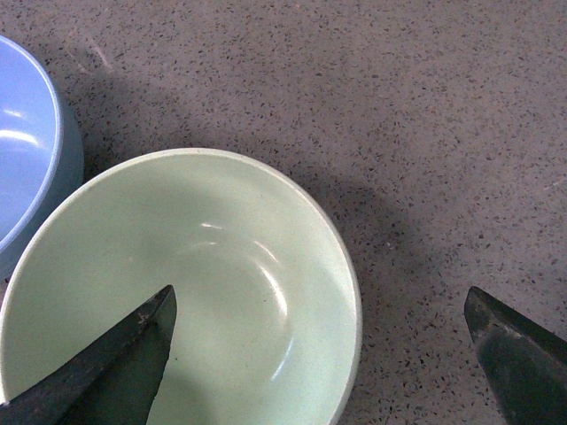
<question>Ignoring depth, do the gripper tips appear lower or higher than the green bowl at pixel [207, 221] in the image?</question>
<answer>lower</answer>
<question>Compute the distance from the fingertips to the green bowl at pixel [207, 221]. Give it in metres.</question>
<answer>0.093 metres</answer>
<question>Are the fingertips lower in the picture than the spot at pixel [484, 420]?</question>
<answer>no</answer>
